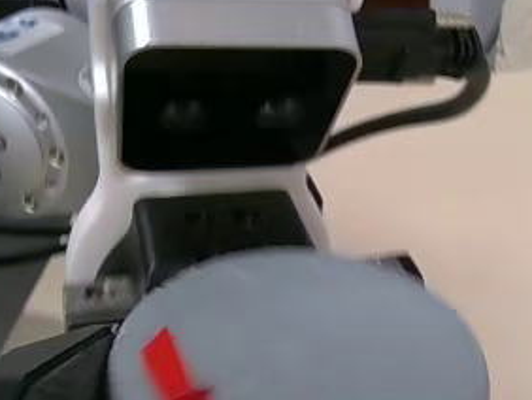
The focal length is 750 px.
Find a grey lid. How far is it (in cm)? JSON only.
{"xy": [346, 378], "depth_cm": 8.9}
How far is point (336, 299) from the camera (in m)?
0.103
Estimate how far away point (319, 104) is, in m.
0.139
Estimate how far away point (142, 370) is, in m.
0.089
